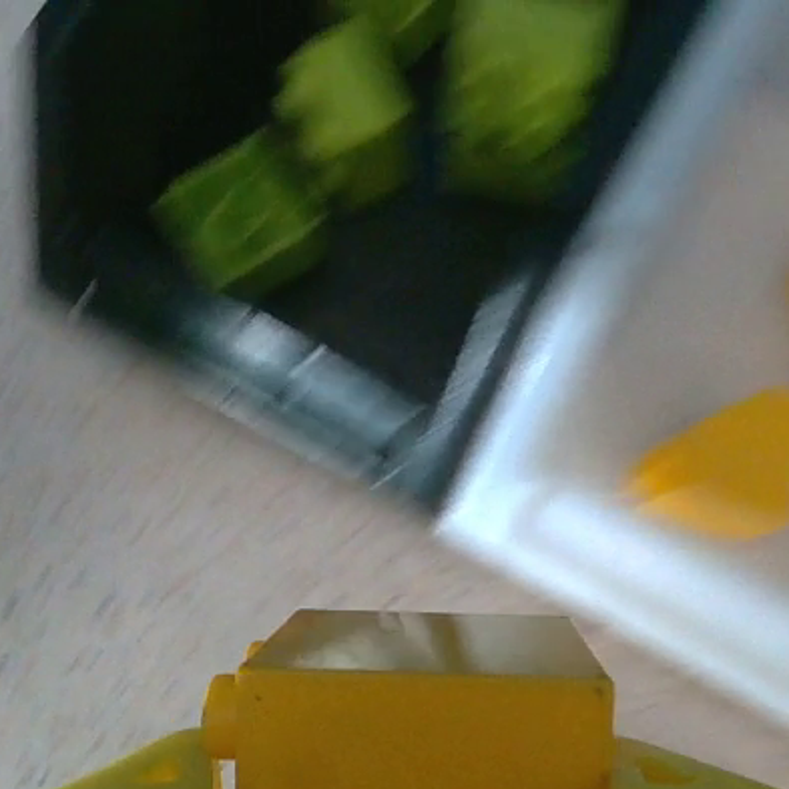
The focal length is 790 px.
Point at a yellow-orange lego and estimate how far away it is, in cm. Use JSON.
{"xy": [727, 480], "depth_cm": 18.0}
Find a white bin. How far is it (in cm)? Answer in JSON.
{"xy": [669, 320], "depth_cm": 22.1}
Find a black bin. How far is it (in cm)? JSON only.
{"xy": [143, 79], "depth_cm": 18.5}
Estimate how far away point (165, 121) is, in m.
0.199
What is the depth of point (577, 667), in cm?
8.0
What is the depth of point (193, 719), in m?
0.207
